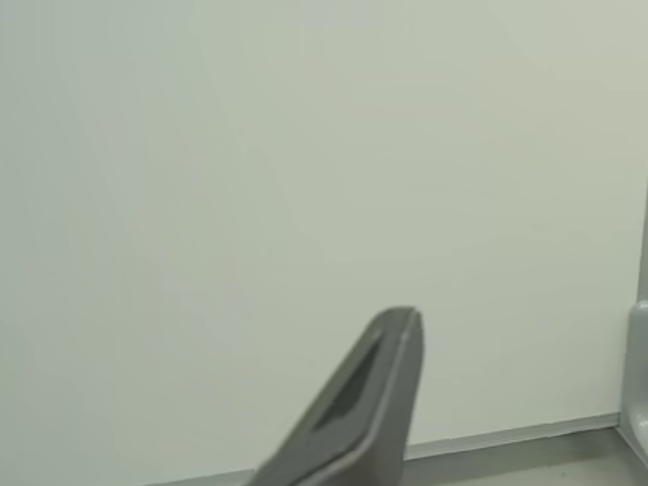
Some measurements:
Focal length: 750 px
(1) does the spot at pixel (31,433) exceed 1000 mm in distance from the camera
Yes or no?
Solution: no
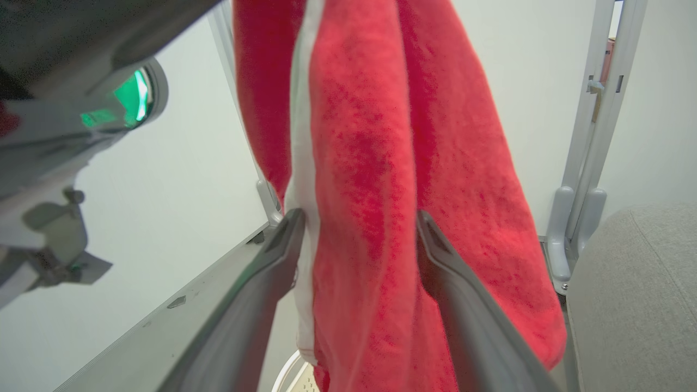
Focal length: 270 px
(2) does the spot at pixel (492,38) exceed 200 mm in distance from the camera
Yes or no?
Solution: yes
